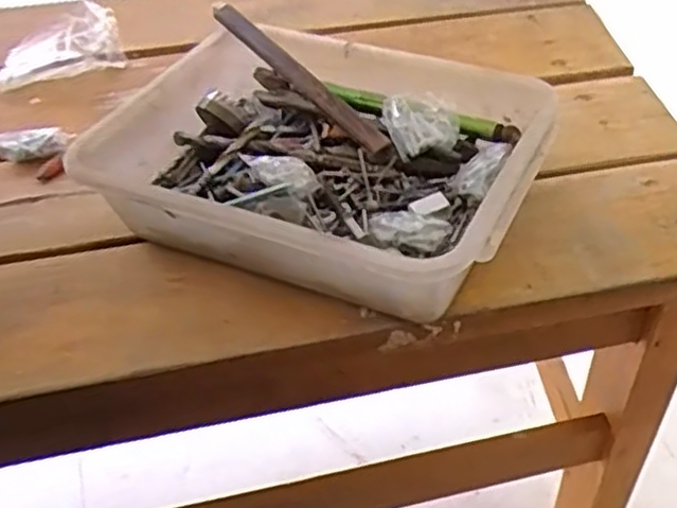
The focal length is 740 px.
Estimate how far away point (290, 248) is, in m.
0.37
